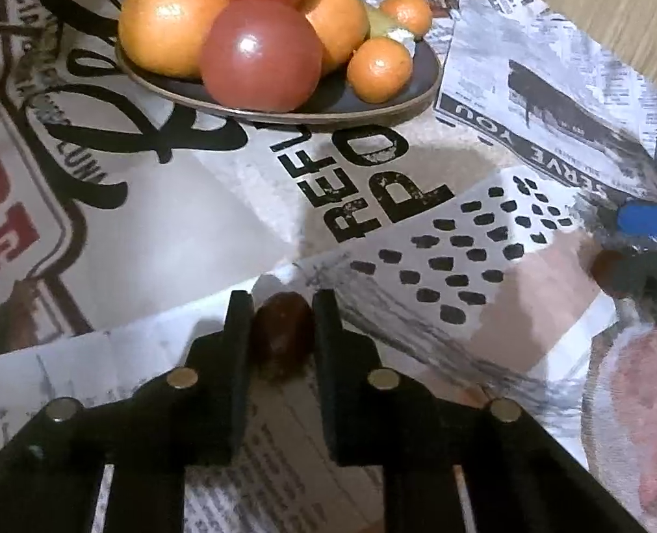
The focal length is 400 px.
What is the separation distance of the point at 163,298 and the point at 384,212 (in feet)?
0.322

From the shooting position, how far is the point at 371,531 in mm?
100

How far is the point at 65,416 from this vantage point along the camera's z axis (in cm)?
6.2

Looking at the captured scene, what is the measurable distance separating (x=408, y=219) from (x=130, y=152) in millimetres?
128

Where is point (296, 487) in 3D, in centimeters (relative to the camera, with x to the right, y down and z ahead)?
(-0.7, 6.6, 10.5)

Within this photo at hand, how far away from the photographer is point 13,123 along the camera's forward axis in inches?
5.71

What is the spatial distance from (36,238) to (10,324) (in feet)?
0.126

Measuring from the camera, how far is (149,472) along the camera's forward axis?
55 millimetres

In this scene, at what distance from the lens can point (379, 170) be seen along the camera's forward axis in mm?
186

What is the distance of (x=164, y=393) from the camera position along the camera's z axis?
0.246 feet

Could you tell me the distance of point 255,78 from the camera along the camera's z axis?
12.7 cm

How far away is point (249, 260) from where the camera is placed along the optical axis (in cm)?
14.6

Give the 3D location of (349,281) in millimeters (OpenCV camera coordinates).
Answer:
(8, 6, 151)

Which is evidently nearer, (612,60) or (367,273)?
(367,273)

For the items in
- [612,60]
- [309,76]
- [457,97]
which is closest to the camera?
[309,76]

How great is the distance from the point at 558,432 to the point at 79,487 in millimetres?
155

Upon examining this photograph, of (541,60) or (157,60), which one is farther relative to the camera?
(541,60)

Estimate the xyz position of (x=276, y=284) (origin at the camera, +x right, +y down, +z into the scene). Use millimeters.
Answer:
(-19, 6, 143)

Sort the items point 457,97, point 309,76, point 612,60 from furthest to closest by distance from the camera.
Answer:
point 612,60 → point 457,97 → point 309,76

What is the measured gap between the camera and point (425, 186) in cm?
18.7

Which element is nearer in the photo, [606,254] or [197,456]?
[197,456]

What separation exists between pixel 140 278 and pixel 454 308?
0.118 meters

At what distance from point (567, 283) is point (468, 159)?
3.32 inches
